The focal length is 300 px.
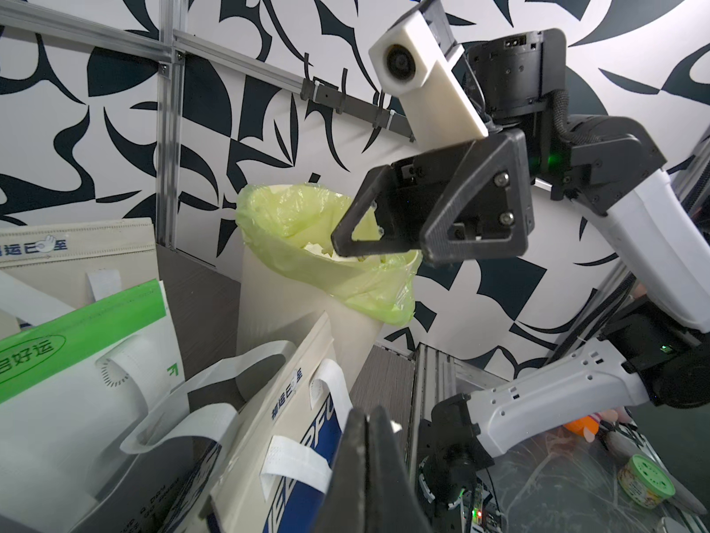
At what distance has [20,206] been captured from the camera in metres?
0.515

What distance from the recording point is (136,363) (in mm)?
244

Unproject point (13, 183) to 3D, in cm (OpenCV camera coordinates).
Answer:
(-55.2, -12.7, 49.4)

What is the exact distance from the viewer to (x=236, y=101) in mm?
654

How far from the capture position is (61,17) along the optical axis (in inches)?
17.55

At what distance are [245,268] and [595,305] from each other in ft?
2.249

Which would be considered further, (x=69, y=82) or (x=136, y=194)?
(x=136, y=194)

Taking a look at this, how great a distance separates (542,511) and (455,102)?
0.617 m

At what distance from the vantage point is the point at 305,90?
56.8 cm

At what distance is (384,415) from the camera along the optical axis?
8.9cm

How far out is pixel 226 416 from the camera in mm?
225

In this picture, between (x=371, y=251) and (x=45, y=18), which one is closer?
(x=371, y=251)

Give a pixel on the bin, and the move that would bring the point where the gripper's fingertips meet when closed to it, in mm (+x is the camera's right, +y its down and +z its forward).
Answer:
[297,294], offset (-72, -16, 268)

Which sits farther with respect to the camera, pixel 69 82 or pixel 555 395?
pixel 69 82

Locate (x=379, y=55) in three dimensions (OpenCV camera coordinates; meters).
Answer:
(0.015, -0.121, 0.178)

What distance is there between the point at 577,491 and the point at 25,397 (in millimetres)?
770

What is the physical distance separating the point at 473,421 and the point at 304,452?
251 mm

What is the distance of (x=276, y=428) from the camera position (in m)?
0.242
